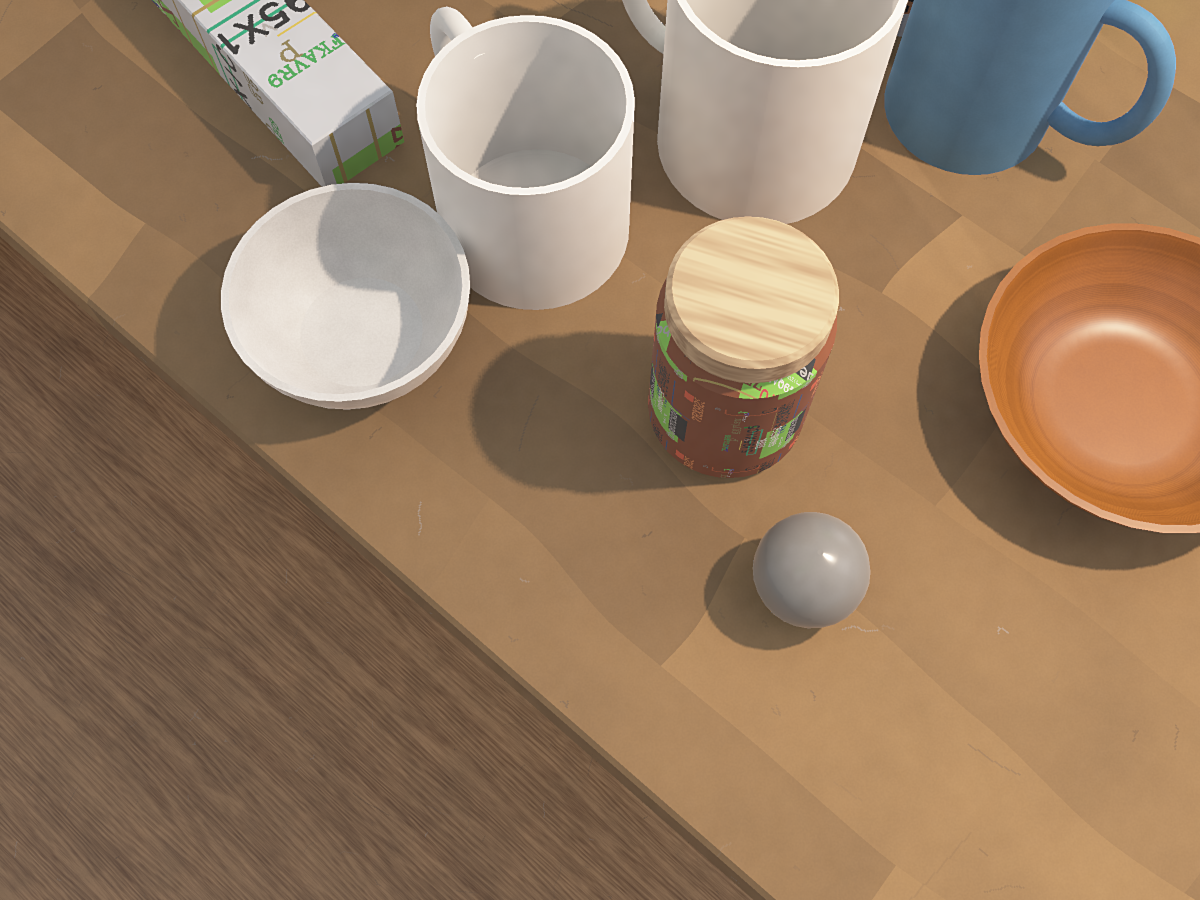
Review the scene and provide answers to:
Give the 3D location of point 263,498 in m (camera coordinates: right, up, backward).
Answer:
(-0.361, -0.052, -1.380)

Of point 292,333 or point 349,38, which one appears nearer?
point 292,333

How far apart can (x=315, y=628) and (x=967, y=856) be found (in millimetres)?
968

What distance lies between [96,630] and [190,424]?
0.791 feet

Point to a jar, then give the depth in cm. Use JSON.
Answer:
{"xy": [740, 345], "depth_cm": 42.0}

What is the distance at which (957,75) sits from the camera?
1.686ft

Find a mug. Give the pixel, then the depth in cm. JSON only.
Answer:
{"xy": [1011, 78], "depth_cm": 50.4}

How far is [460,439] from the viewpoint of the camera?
0.52m

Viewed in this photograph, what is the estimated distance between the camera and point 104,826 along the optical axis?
49.27 inches

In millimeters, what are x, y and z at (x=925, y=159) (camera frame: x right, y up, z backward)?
(143, 128, -566)

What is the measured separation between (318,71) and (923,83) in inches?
9.95

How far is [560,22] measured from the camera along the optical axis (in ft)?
1.60

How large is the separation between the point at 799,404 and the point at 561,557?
4.39 inches

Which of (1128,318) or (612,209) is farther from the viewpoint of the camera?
(1128,318)

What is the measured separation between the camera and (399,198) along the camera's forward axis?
51.3 centimetres

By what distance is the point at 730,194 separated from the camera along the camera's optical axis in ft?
1.76

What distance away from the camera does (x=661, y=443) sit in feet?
1.67

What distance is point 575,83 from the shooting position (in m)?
0.52

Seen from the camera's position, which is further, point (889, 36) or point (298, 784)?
point (298, 784)
